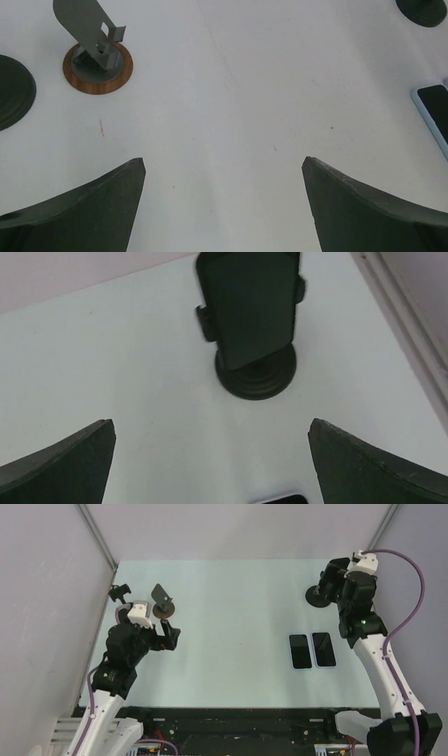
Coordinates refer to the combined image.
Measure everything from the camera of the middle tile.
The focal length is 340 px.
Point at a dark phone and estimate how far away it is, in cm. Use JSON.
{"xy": [252, 290], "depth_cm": 24.5}
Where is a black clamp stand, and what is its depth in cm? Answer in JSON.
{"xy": [256, 376], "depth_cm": 44.2}
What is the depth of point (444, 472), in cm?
37.5
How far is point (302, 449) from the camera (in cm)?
41.2
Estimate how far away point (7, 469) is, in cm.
9.0
